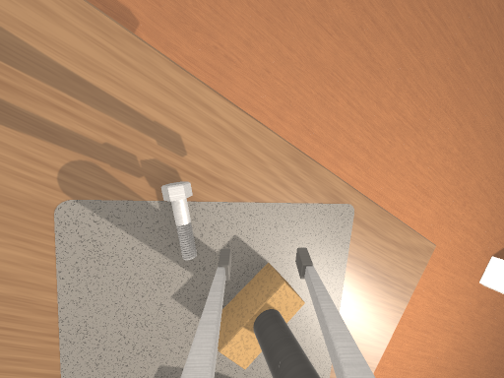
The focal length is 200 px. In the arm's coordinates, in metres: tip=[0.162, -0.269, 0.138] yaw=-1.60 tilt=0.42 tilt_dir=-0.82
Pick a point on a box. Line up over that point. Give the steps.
Box: at (247, 311)
Spot straight below the gripper: (238, 225)
Gap right in the picture ≈ -0.001 m
Gap up in the picture ≈ -0.068 m
Picture right, in the arm's axes = (cos(yaw), sin(yaw)) = (cos(-1.60), sin(-1.60)) = (-0.029, -1.000)
Picture up, in the arm's axes = (-sin(yaw), cos(yaw)) = (1.000, -0.029)
Move = gap right * picture right + gap up * picture up = -0.001 * (-0.029, -1.000) + (-0.068) * (1.000, -0.029) = (-0.068, 0.003) m
Goal = tip + move = (0.162, -0.269) + (-0.068, 0.003) = (0.094, -0.266) m
Distance to move = sqrt((-0.068)^2 + 0.003^2) = 0.068 m
Already lined up (within 0.02 m)? 0.068 >= 0.02, so no
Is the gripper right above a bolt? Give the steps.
Bolt: at (181, 216)
Spot straight below the gripper: (238, 225)
Gap right in the picture ≈ -0.050 m
Gap up in the picture ≈ 0.019 m
Picture right, in the arm's axes = (cos(yaw), sin(yaw)) = (cos(-1.60), sin(-1.60)) = (-0.029, -1.000)
Picture up, in the arm's axes = (-sin(yaw), cos(yaw)) = (1.000, -0.029)
Move = gap right * picture right + gap up * picture up = -0.050 * (-0.029, -1.000) + 0.019 * (1.000, -0.029) = (0.020, 0.049) m
Goal = tip + move = (0.162, -0.269) + (0.020, 0.049) = (0.182, -0.220) m
Distance to move = sqrt(0.020^2 + 0.049^2) = 0.053 m
Lined up (within 0.02 m)? 0.053 >= 0.02, so no
